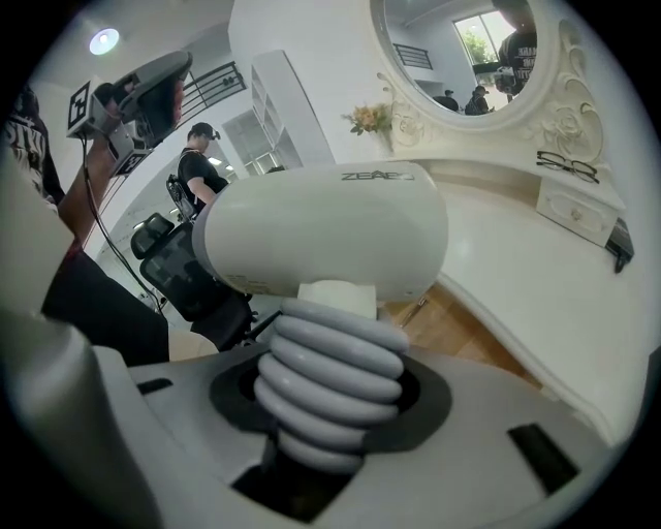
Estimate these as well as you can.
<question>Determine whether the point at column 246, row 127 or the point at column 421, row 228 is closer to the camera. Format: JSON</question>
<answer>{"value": "point at column 421, row 228"}</answer>
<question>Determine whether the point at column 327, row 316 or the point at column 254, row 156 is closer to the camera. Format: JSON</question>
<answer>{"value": "point at column 327, row 316"}</answer>
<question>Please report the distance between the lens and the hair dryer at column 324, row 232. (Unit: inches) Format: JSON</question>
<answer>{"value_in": 3.1}</answer>
